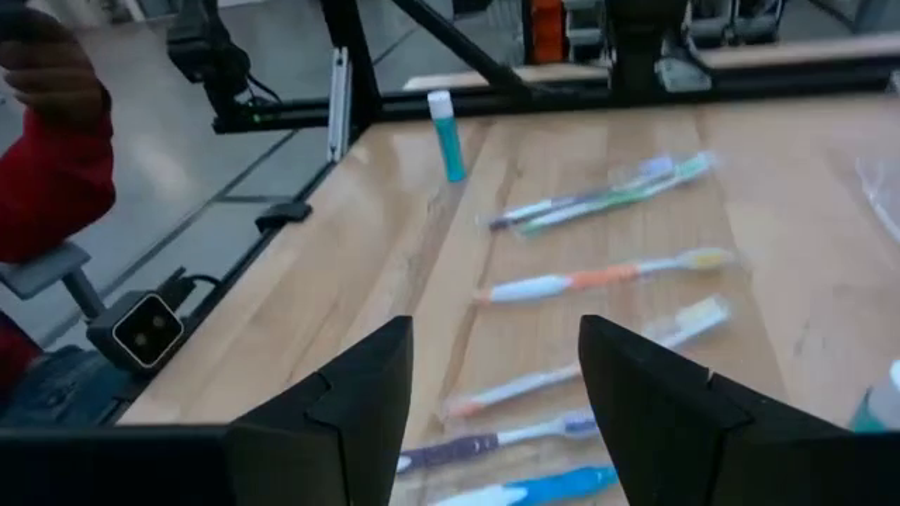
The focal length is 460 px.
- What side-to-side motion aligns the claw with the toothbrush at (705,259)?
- 6.9 in to the right
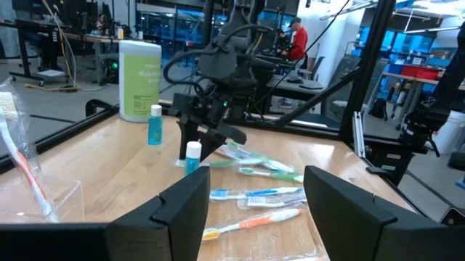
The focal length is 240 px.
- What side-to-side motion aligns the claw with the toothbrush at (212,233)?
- 1.6 in to the left
